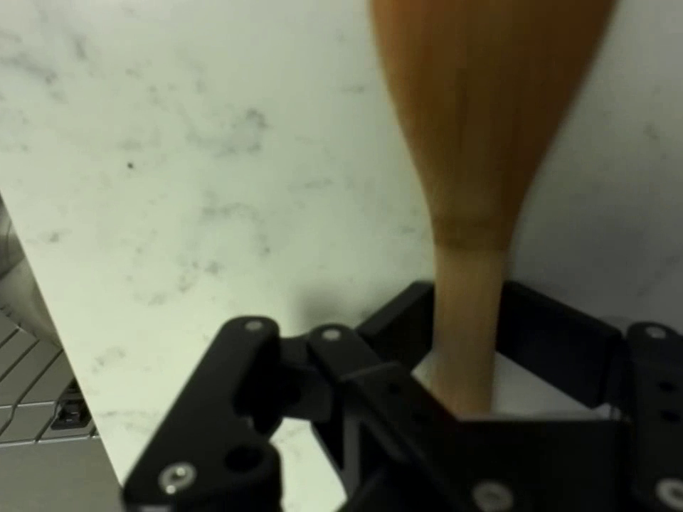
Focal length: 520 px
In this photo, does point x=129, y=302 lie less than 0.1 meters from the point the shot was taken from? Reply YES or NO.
NO
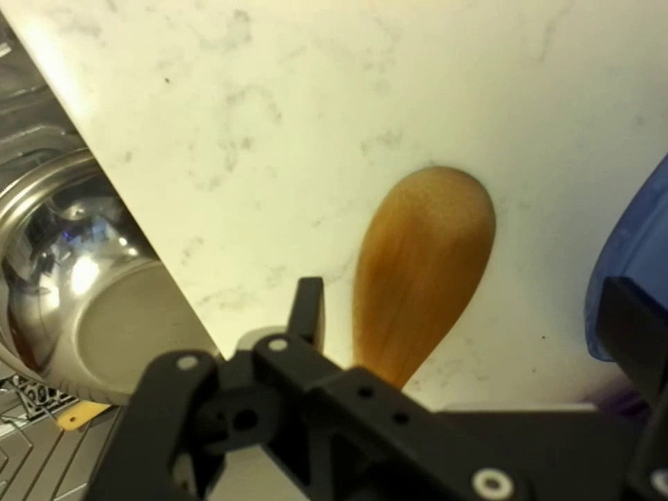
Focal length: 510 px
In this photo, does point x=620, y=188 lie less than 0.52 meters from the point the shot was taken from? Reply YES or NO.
YES
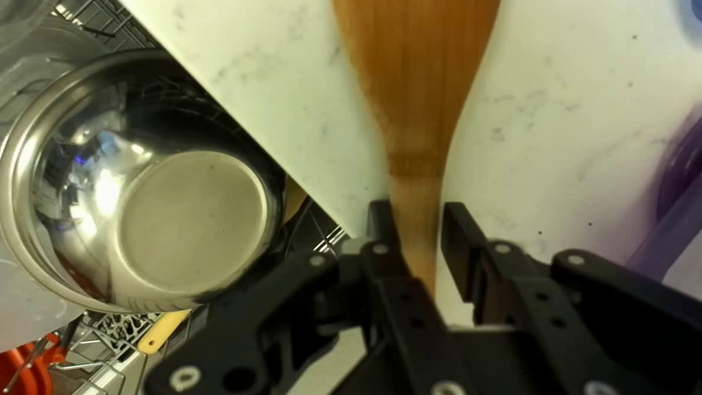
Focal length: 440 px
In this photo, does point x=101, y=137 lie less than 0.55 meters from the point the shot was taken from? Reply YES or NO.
YES
